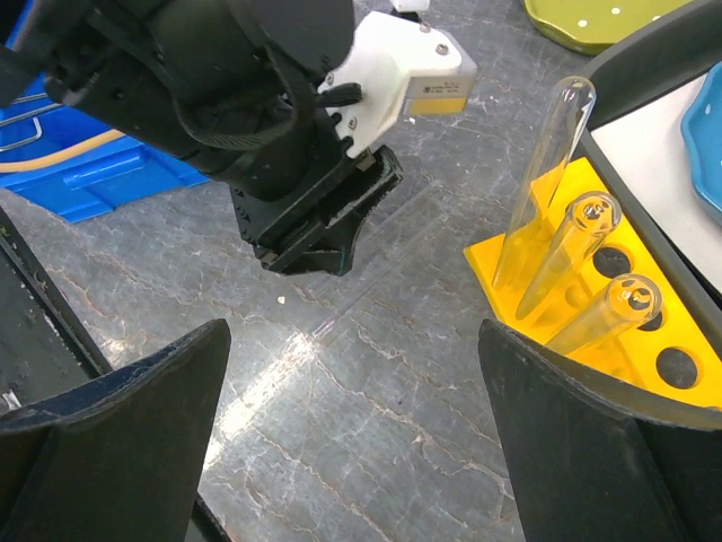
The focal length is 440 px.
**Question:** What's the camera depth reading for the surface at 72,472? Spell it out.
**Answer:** three inches

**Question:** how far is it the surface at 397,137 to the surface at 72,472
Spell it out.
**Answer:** fifteen inches

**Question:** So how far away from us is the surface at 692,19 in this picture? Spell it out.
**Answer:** thirteen inches

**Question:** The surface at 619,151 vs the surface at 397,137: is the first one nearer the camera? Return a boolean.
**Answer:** true

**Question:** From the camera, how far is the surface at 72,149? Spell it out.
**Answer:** thirteen inches

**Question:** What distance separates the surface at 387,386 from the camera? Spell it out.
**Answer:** thirteen inches

